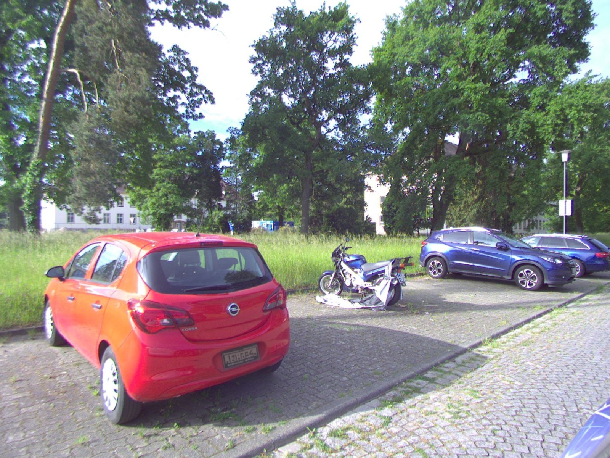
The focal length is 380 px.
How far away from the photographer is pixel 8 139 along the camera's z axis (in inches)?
887

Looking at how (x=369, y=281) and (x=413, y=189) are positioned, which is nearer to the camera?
(x=369, y=281)

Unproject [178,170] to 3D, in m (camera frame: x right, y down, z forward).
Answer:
(-17.06, -7.61, 50.75)

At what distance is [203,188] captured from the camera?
49.3 metres

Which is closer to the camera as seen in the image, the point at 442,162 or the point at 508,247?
the point at 508,247

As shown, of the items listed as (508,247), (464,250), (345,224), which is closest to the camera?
(508,247)

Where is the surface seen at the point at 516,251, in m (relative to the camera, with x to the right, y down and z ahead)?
(5.76, 0.59, 10.34)

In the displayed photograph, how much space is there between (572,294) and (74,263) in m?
10.5

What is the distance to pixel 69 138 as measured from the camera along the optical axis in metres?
21.5

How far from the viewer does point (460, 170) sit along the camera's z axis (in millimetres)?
28104

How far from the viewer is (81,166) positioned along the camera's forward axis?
18.8m

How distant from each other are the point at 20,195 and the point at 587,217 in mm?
64287

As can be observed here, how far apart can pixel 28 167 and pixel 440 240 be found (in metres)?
21.5

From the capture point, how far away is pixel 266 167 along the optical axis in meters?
27.5

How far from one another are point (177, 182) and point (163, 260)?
48.7 metres

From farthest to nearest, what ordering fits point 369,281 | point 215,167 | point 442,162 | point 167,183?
1. point 215,167
2. point 167,183
3. point 442,162
4. point 369,281

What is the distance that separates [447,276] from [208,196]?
4155 centimetres

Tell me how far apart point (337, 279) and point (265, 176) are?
70.6ft

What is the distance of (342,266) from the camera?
820cm

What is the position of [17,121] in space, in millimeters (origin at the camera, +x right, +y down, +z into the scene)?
(-16450, -5886, 21489)

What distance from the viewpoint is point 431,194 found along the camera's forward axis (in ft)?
106

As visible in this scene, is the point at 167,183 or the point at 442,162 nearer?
the point at 442,162

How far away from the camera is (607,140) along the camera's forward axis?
51927mm
